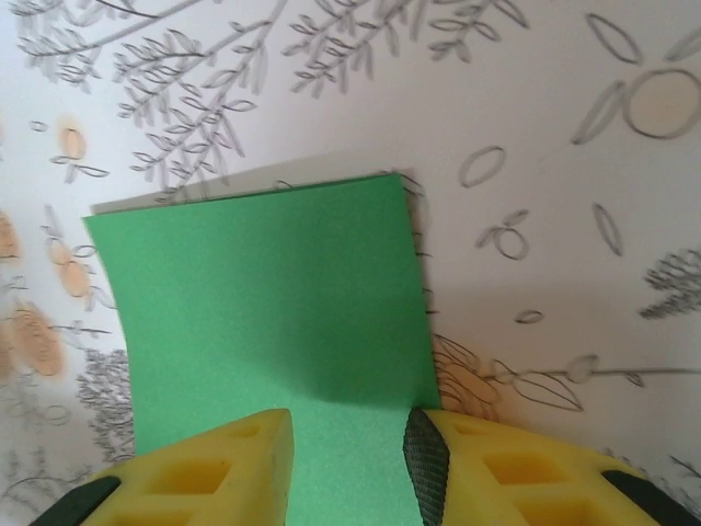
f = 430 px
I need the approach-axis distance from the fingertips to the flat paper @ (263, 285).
1.7 cm
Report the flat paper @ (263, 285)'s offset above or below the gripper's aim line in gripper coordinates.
up 2.6 cm
